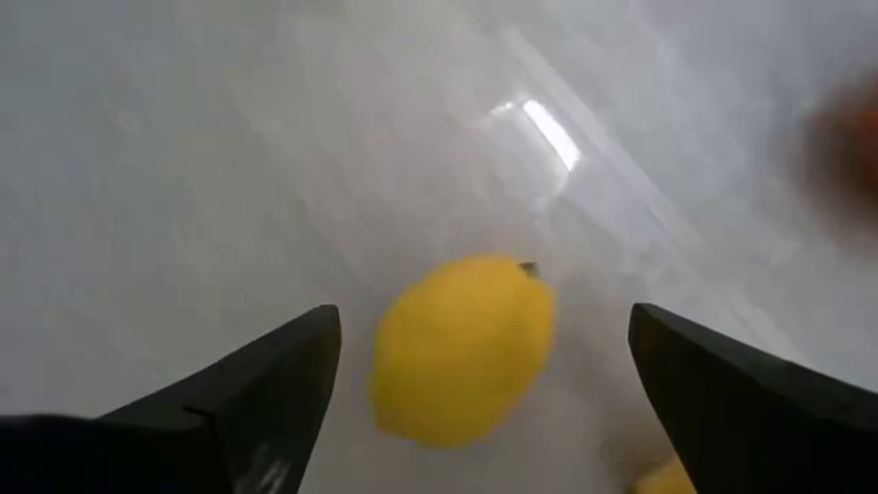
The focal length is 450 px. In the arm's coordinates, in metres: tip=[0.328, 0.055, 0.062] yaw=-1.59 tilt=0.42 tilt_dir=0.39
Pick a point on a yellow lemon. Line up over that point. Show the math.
Yellow lemon: pixel (464, 347)
Spot straight below the gripper: (495, 309)
Gap right in the image ≈ -0.010 m
Gap up in the image ≈ -0.012 m
Image right, in the arm's axes = (cos(yaw), sin(yaw)) = (cos(-1.59), sin(-1.59)) = (-0.019, -1.000)
Image up, in the arm's axes = (-sin(yaw), cos(yaw)) = (1.000, -0.019)
Move = gap right × image right + gap up × image up = -0.010 × (-0.019, -1.000) + (-0.012) × (1.000, -0.019) = (-0.012, 0.010) m
Goal = tip + move = (0.328, 0.055) + (-0.012, 0.010) = (0.316, 0.065) m
Length of the move = √((-0.012)² + 0.010²) = 0.016 m
Lined up before moving (within 0.02 m)? 0.016 < 0.02, so yes
